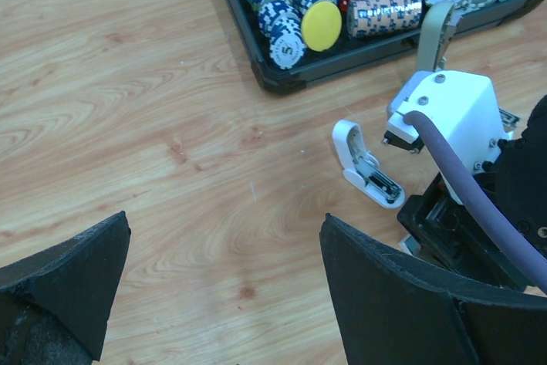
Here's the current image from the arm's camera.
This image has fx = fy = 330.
Find the left/right offset of the poker case near x=356, y=54 relative to the tips of the gripper.
[A] right: 13.5 centimetres [B] left: 13.5 centimetres
Answer: [A] right: 13.5 centimetres
how much further does the gripper need to advance to be level with the poker case near x=356, y=54
[A] 237.3 centimetres [B] 51.7 centimetres [C] 110.8 centimetres [D] 24.1 centimetres
Answer: [D] 24.1 centimetres
